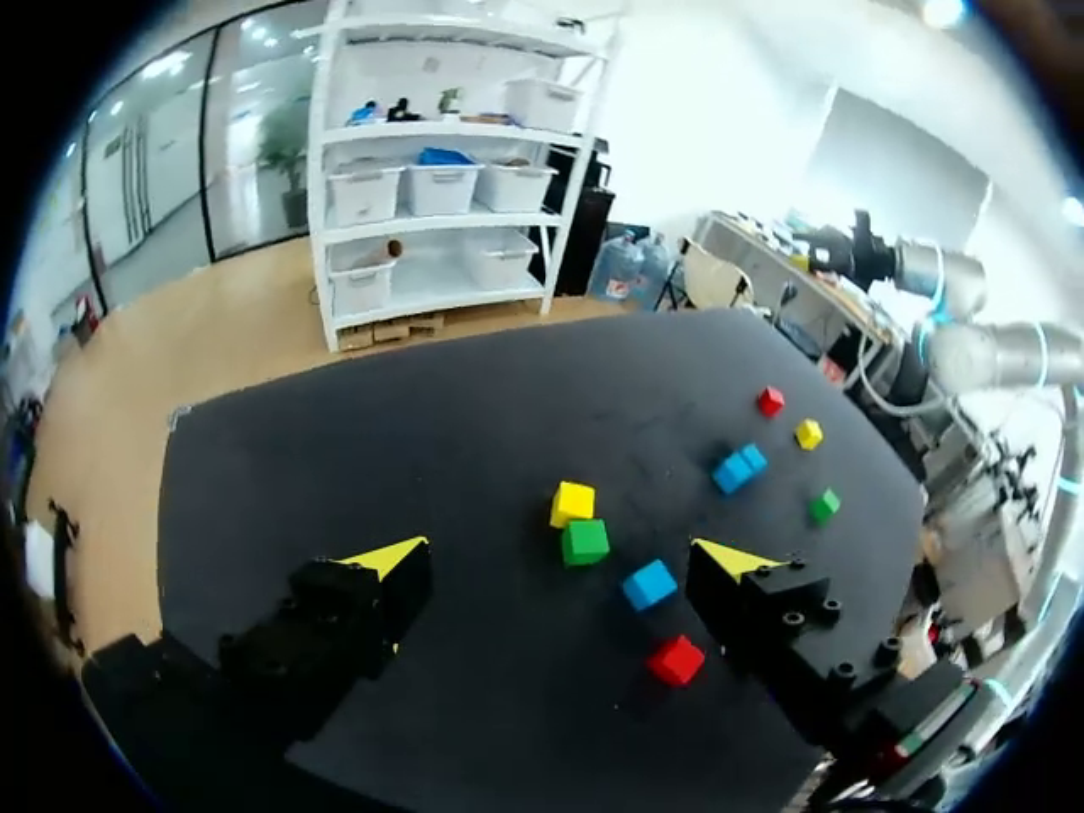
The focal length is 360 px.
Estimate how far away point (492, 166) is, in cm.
121.4
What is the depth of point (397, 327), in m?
1.508
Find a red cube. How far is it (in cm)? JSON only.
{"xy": [680, 659], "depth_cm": 21.2}
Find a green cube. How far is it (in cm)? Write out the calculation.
Position in the image: (585, 546)
Edge pixels: (563, 543), (607, 543)
Span in pixels = 607 - 563 = 44 px
Actual span ~ 3.6 cm
Distance from the camera = focal length * actual span / span in pixels = 360 * 3.6 / 44 = 29.5 cm
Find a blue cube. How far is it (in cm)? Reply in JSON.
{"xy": [649, 585], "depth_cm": 25.4}
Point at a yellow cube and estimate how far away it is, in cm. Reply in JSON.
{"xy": [573, 500], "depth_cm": 29.5}
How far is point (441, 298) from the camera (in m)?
1.543
